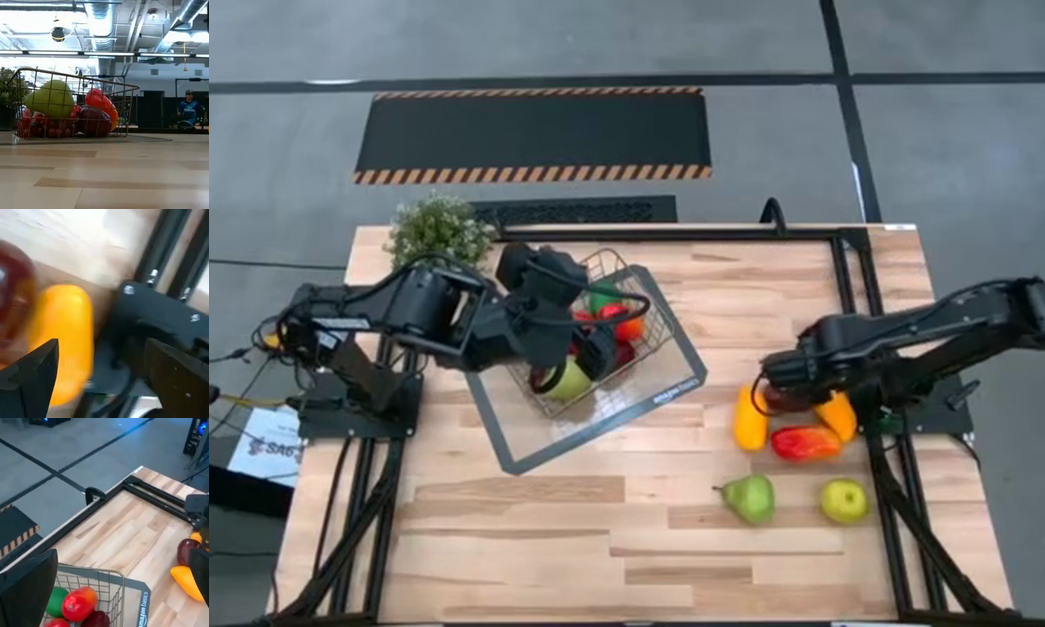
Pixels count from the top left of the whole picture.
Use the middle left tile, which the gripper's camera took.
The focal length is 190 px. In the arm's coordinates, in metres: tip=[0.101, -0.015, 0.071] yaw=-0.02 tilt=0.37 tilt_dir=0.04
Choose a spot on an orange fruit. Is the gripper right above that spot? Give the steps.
Orange fruit: pixel (62, 337)
Where the gripper would land: (75, 319)
Error right in the image ≈ -0.012 m
Error up in the image ≈ -0.012 m
Image right, in the arm's axes = (cos(yaw), sin(yaw)) = (cos(-0.02), sin(-0.02)) = (1.000, -0.020)
Image up, in the arm's axes = (-sin(yaw), cos(yaw)) = (0.020, 1.000)
Move = error right × image right + error up × image up = -0.012 × (1.000, -0.020) + (-0.012) × (0.020, 1.000) = (-0.012, -0.012) m
New position = tip + move = (0.101, -0.015) + (-0.012, -0.012) = (0.089, -0.027) m
Distance to move = √((-0.012)² + (-0.012)²) = 0.017 m
Lined up (within 0.02 m)? 0.017 < 0.02, so yes
